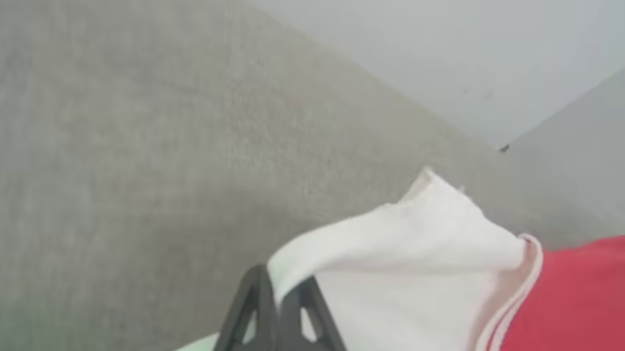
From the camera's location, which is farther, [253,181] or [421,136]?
[421,136]

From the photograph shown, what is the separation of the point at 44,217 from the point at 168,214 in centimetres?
4.3

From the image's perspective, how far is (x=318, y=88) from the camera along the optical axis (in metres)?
0.29

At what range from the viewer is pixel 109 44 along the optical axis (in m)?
0.21

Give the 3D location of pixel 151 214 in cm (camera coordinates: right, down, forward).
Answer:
(-5.9, 1.4, 17.5)

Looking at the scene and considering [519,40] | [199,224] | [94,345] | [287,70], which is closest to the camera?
[94,345]

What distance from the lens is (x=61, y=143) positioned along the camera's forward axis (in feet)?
0.56

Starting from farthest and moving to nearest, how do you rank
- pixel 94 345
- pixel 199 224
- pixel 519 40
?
1. pixel 519 40
2. pixel 199 224
3. pixel 94 345

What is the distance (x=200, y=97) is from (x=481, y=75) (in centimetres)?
41.9

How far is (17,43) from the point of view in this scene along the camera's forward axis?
0.18 meters

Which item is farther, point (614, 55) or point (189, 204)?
point (614, 55)

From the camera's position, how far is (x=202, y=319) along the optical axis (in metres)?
0.16

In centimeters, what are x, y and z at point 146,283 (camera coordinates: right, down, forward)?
(-5.6, 3.6, 15.9)

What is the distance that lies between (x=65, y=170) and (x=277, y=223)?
0.09 m

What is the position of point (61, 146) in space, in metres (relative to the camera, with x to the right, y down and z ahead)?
(-0.090, -0.010, 0.171)

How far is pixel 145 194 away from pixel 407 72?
1.381 ft

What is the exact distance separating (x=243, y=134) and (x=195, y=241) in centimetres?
6.5

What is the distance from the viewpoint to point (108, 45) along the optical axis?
8.28 inches

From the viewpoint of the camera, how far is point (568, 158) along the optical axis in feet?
2.27

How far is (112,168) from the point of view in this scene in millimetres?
177

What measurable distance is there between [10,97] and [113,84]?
0.04 meters

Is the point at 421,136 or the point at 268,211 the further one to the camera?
the point at 421,136

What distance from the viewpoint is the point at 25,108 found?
0.17 m
